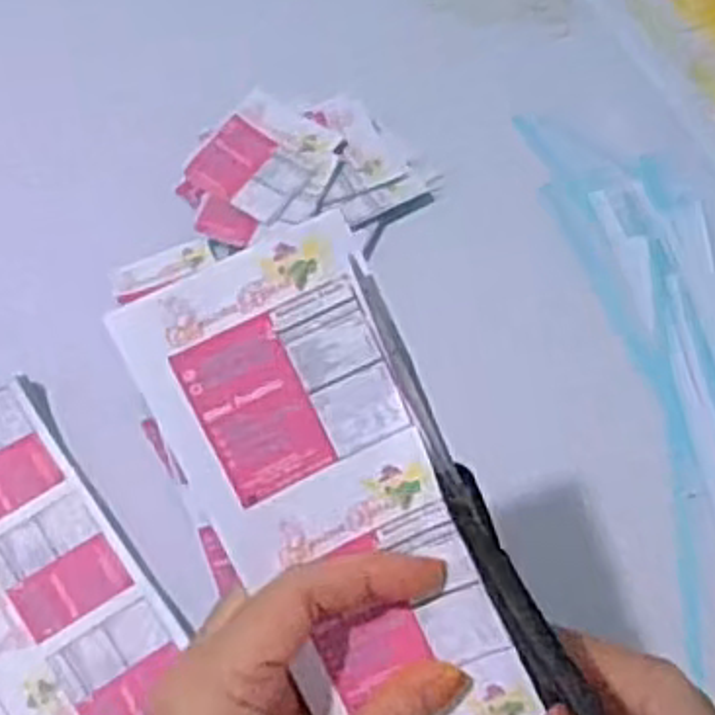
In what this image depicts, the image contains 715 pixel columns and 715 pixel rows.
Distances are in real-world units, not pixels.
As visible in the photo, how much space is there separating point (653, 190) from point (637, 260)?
2.19 inches

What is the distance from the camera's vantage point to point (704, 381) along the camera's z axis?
1.891 ft

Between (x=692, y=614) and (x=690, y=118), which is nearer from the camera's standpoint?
(x=692, y=614)

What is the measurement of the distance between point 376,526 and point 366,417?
34 millimetres

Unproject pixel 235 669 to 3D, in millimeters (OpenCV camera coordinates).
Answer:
(-33, 86, 308)

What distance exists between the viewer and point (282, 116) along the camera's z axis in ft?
2.15

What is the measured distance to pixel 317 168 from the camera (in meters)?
0.64

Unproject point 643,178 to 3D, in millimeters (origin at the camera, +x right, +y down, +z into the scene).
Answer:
(171, -106, 668)

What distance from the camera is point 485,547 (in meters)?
0.33

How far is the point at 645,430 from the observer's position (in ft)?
1.88

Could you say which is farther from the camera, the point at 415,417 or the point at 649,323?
the point at 649,323

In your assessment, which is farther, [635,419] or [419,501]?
[635,419]

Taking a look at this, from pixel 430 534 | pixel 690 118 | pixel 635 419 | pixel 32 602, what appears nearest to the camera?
pixel 430 534

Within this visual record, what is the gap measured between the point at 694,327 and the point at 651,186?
0.11m

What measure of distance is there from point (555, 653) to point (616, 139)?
0.45 m

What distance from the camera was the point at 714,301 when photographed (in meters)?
0.60

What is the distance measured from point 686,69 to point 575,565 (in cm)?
35.0

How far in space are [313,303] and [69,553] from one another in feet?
0.81

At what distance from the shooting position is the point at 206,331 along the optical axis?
0.33 m

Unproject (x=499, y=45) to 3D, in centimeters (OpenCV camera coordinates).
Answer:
(9.6, -20.7, 76.1)

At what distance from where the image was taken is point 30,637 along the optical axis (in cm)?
50.5

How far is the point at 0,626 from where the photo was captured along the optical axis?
1.665 ft

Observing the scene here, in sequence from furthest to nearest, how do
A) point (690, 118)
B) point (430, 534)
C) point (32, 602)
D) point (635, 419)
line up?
point (690, 118) → point (635, 419) → point (32, 602) → point (430, 534)
